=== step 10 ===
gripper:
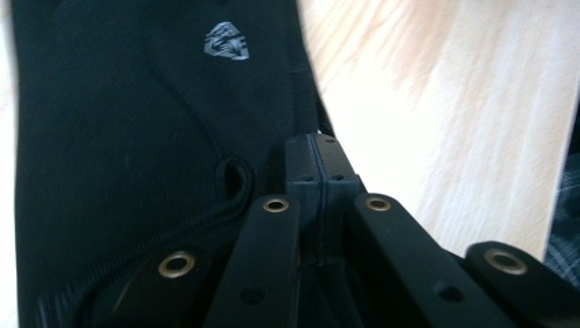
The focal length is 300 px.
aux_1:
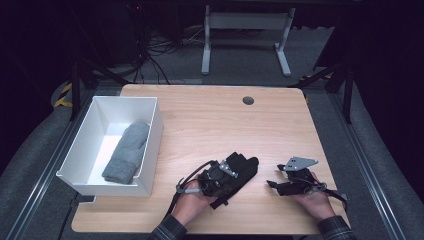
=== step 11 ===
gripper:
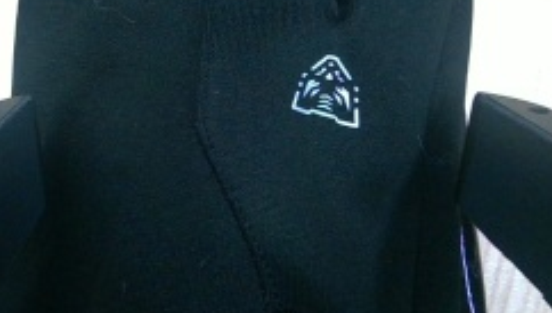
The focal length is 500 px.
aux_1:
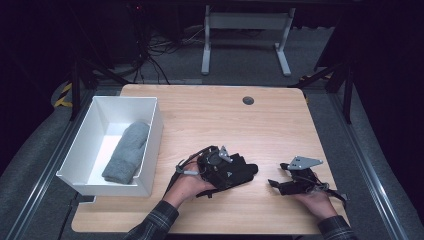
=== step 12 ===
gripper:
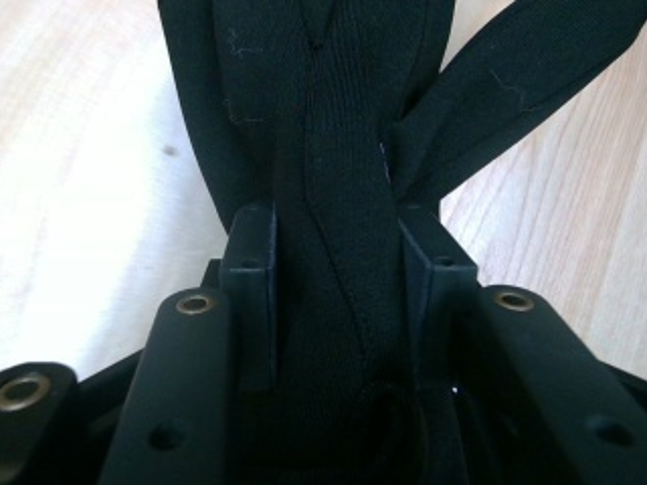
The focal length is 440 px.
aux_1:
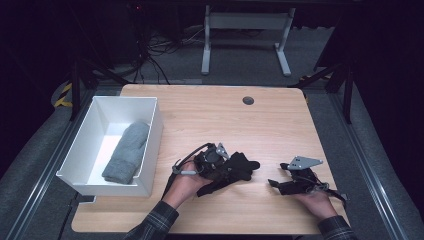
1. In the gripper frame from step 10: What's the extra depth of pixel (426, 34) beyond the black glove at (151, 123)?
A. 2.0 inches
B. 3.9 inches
A.
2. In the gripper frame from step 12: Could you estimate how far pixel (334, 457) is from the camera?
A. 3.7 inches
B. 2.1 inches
A.
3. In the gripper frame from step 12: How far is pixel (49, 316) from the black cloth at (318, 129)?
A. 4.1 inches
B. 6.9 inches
A.
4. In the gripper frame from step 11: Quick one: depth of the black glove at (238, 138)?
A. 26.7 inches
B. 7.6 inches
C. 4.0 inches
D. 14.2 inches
C.
